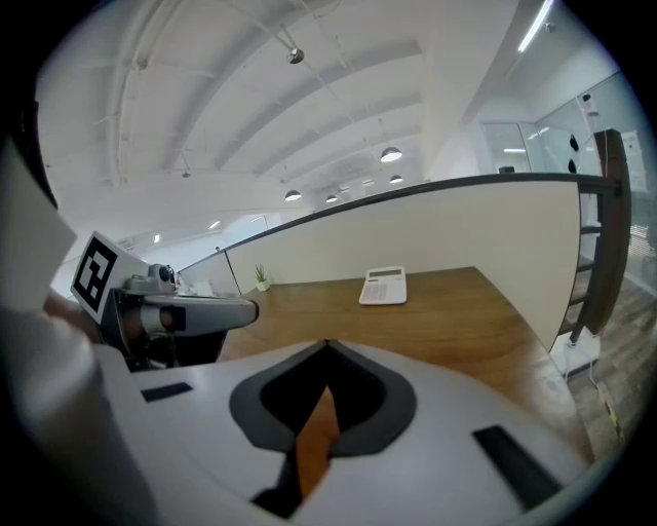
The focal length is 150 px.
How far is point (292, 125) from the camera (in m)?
2.848
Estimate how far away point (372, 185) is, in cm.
516.9
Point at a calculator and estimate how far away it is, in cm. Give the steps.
Pixel: (385, 289)
Edges: (364, 287), (406, 285)
Apparent size = √((406 - 364)² + (287 - 285)²) = 42 px
Actual size ≈ 11.7 cm
Distance = focal length · actual size / apparent size = 150 · 11.7 / 42 = 41.8 cm
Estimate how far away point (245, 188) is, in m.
4.469
